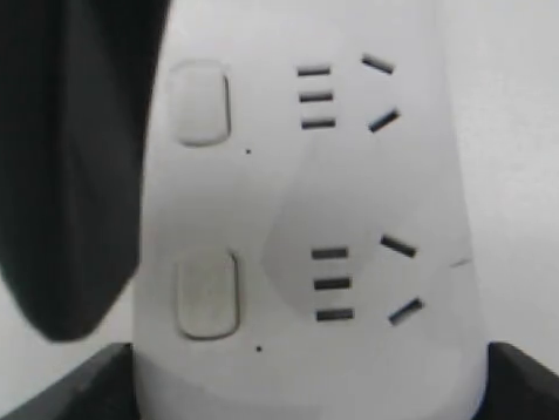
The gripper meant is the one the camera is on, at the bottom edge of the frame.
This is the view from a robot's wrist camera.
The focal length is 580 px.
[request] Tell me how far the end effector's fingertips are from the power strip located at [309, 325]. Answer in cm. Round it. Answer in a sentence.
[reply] The power strip located at [309, 325] is located 2 cm from the end effector's fingertips.
